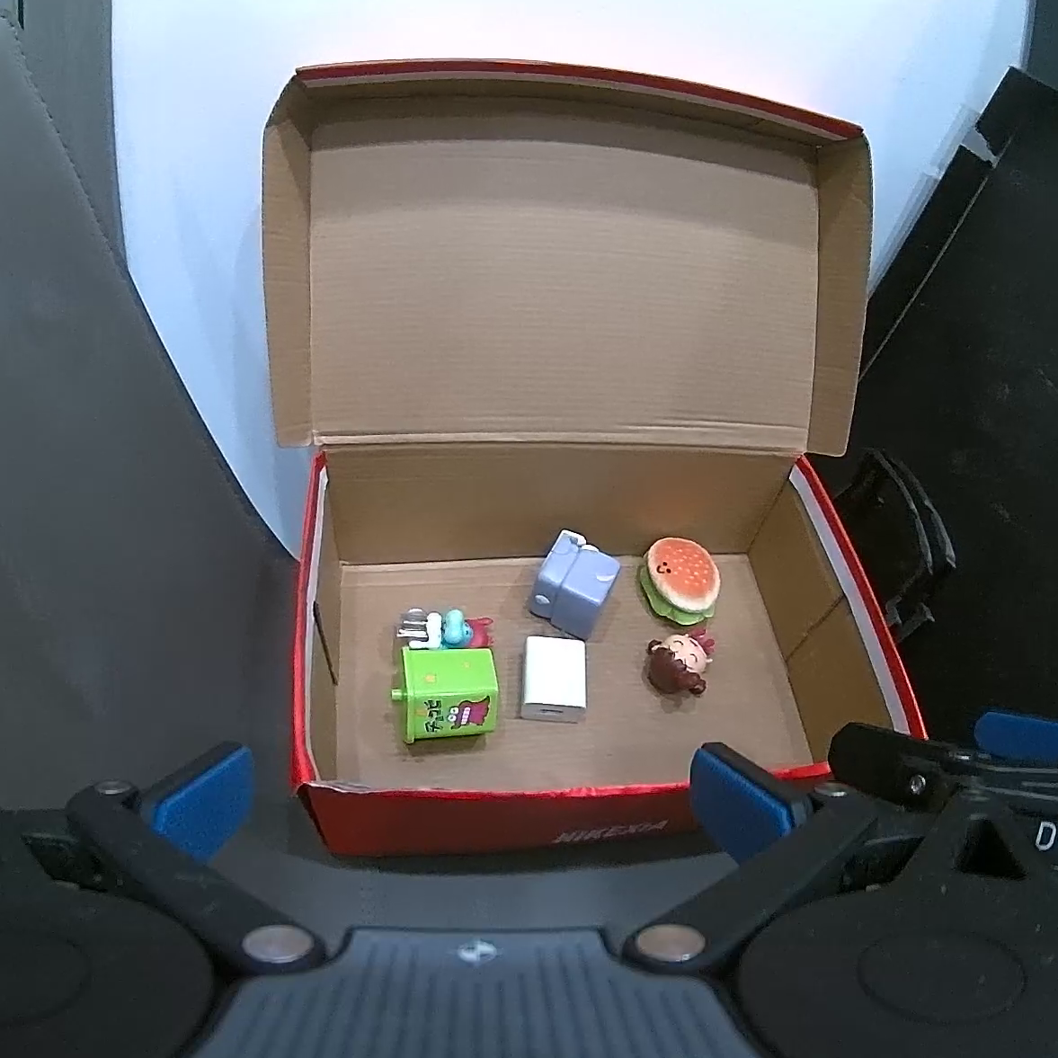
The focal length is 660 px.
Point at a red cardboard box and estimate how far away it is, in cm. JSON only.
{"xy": [554, 299], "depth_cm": 34.9}
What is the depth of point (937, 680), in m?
0.36
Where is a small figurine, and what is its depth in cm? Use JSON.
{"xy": [679, 661], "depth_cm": 39.8}
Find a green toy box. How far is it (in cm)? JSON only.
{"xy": [448, 689], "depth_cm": 35.4}
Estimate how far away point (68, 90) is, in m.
0.24
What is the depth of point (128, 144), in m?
0.29
